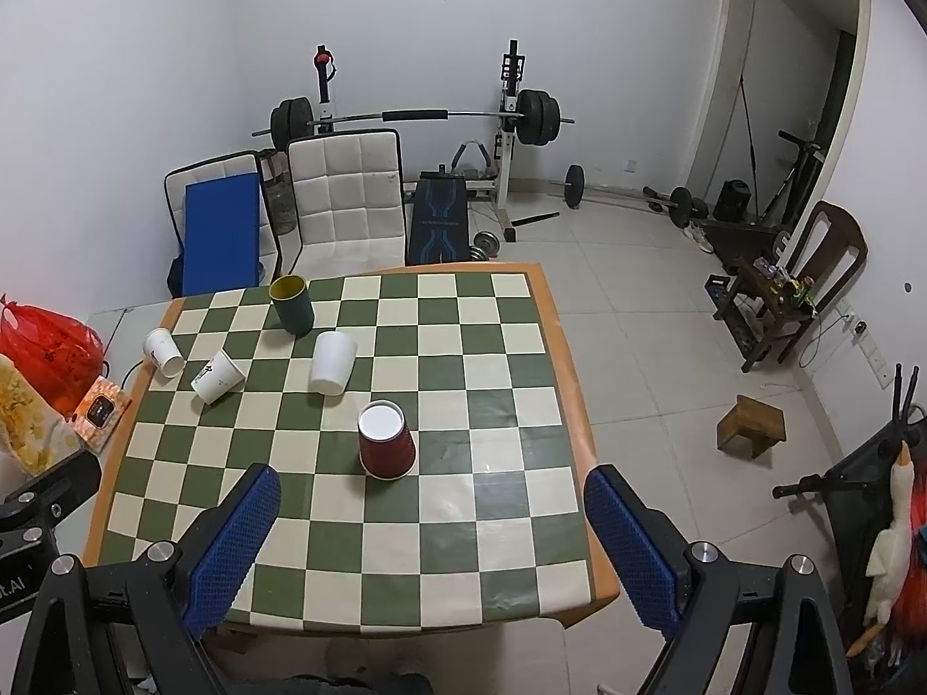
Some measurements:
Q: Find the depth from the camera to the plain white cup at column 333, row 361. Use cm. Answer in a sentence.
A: The plain white cup at column 333, row 361 is at a depth of 67.9 cm.
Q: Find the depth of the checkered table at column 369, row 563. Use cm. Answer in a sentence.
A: The checkered table is at a depth of 49.1 cm.
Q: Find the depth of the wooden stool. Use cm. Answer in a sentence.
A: The wooden stool is at a depth of 115.9 cm.
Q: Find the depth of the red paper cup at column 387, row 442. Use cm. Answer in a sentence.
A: The red paper cup at column 387, row 442 is at a depth of 51.5 cm.
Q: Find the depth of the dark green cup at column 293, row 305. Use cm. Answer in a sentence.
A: The dark green cup at column 293, row 305 is at a depth of 73.2 cm.
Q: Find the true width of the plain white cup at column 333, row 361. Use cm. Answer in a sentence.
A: The width of the plain white cup at column 333, row 361 is 7.5 cm.
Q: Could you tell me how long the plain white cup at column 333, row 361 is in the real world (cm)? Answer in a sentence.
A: The physical length of the plain white cup at column 333, row 361 comes to roughly 12.4 cm.
